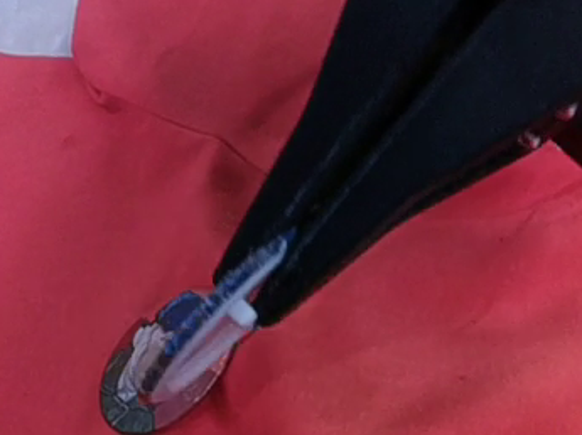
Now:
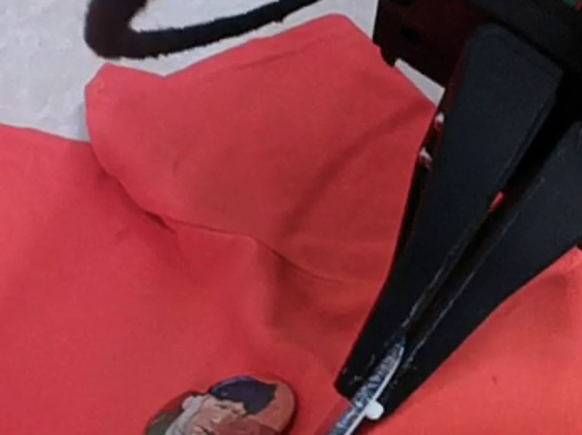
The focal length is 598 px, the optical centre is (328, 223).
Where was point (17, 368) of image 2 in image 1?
out of view
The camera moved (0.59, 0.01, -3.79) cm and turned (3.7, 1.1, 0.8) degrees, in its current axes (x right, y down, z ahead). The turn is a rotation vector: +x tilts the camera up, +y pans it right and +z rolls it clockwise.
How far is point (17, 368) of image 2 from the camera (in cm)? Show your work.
Match in image 1: out of view, so can't triangulate
Estimated depth ≈ 19.9 cm
